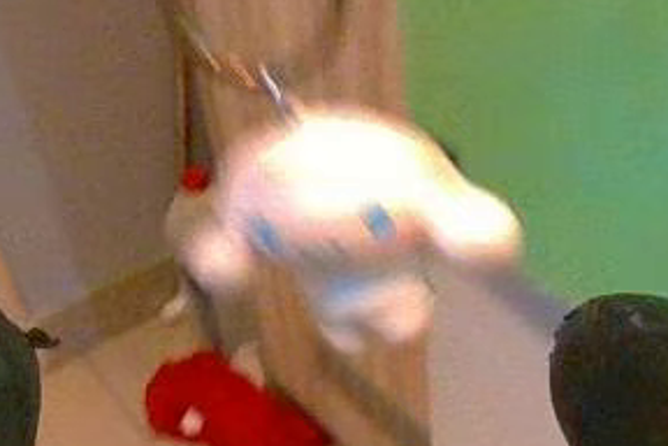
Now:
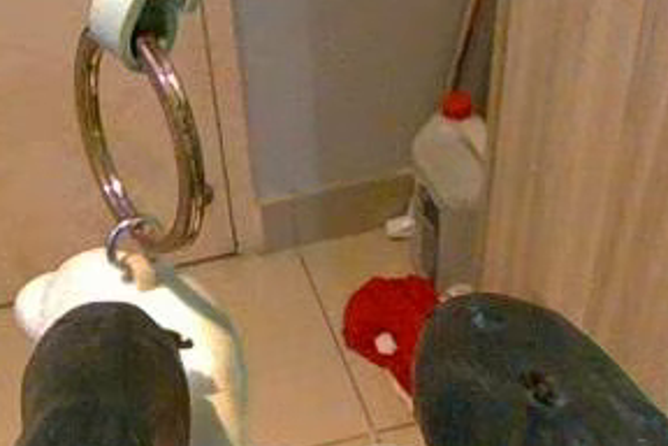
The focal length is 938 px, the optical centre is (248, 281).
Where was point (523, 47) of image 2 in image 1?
[230, 107]
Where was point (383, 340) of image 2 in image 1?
[188, 421]
